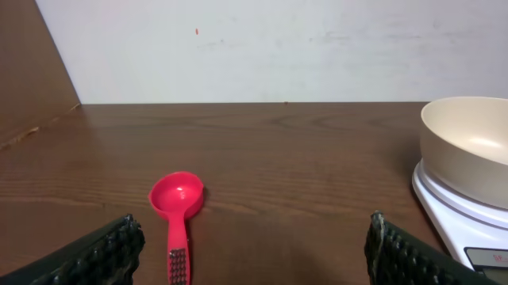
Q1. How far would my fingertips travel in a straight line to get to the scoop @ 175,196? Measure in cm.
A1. The fingertips are 27.0 cm from the scoop @ 175,196.

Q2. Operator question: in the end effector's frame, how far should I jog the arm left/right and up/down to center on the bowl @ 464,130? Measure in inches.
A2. The alignment correction needed for the bowl @ 464,130 in the tool frame is 11.1 in right and 2.5 in down.

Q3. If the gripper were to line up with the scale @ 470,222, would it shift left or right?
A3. Right, judging by the image.

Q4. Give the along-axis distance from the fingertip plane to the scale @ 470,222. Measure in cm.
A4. 13.1 cm or so.

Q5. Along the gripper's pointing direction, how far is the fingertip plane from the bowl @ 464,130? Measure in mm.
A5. 248 mm ahead.

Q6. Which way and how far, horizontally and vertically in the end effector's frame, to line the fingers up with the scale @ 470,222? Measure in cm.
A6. The in-plane displacement from the gripper axis to the scale @ 470,222 amounts to 22.2 cm right and 11.8 cm down.

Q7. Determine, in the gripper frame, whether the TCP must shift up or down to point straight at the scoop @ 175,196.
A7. In gripper coordinates, pointing straight at the scoop @ 175,196 requires the gripper to move down.

